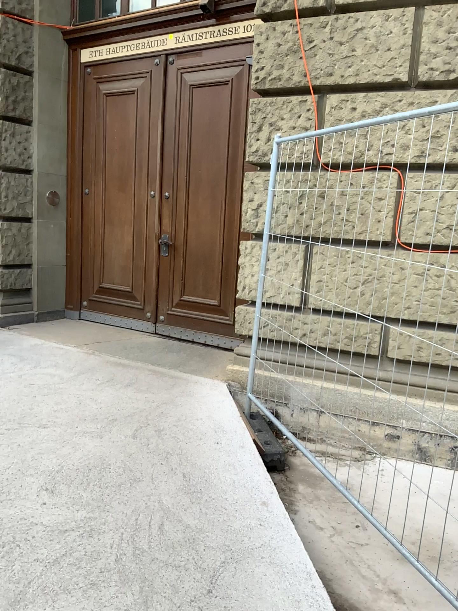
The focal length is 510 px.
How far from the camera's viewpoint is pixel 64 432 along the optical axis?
305cm

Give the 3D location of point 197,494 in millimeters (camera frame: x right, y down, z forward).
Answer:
(-156, 926, 2482)

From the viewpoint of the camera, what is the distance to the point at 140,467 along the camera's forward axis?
106 inches

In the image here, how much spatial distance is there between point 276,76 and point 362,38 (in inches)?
24.2

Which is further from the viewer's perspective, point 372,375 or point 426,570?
point 372,375

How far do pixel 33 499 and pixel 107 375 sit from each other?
1701 mm

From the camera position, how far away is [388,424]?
3.51m

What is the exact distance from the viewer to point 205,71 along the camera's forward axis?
4871mm

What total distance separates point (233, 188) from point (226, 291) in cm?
95

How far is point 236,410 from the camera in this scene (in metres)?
3.50

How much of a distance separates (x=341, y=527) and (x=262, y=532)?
63 cm

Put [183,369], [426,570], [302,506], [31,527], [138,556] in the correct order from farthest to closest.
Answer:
[183,369] > [302,506] > [426,570] > [31,527] > [138,556]

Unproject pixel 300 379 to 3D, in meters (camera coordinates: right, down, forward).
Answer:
(0.52, 0.56, 3.75)

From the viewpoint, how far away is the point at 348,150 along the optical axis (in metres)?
3.39

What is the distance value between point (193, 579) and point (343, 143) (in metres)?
2.72

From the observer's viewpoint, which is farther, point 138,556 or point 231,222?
point 231,222

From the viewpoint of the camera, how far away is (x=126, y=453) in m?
2.84

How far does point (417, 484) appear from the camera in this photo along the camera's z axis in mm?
3145

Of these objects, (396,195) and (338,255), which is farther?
(338,255)

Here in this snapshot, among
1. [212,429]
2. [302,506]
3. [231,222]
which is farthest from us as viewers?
[231,222]

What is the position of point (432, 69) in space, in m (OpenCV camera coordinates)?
(1.28, -1.48, 3.23)

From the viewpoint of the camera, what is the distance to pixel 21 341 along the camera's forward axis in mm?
4809

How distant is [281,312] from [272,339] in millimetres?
216
